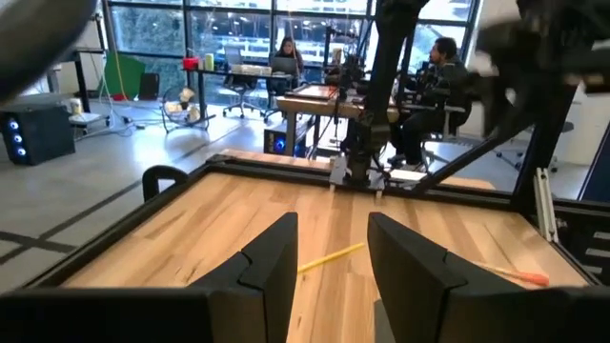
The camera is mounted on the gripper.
[request] Okay, point (514, 108) versus point (507, 322): which one's closer to the camera?
[reply] Point (507, 322) is nearer the lens.
[request] Okay, point (295, 208) versus point (281, 61): which one's closer to the camera?
[reply] Point (295, 208) is nearer the lens.
[request] Okay, point (479, 78) versus point (256, 124): which one's closer to the camera?
[reply] Point (479, 78) is nearer the lens.
[request] How much distance separates the camera from point (499, 200)?
[reply] 69.7 cm or so.
[request] How far apart, point to point, are point (514, 108) and point (507, 322)?
[reply] It's about 41.3 cm.
[request] I want to know how far point (256, 124) is from point (499, 200).
[reply] I get 415.0 cm.
[request] Straight-line distance, point (295, 208) to point (281, 61)?
[reply] 339.6 cm
